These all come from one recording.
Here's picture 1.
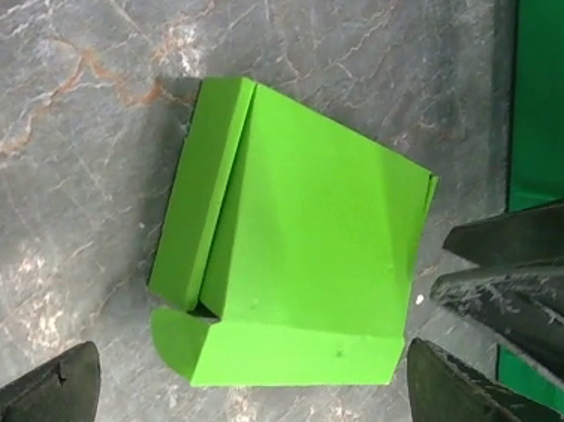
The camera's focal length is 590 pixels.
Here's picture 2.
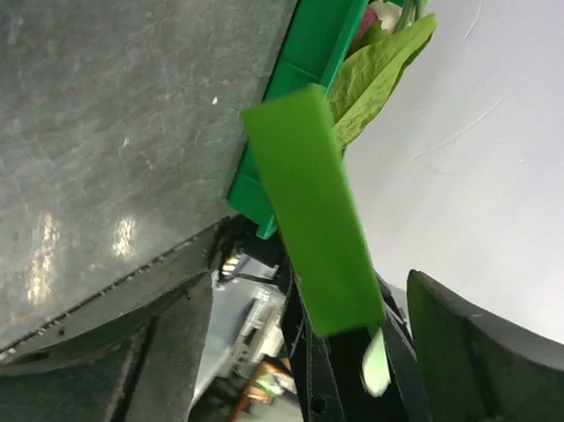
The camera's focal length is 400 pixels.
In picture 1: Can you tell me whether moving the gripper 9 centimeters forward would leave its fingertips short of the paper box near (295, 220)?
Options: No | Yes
No
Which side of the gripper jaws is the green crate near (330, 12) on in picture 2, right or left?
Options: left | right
right
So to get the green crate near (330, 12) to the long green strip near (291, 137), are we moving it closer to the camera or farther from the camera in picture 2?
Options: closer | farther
closer
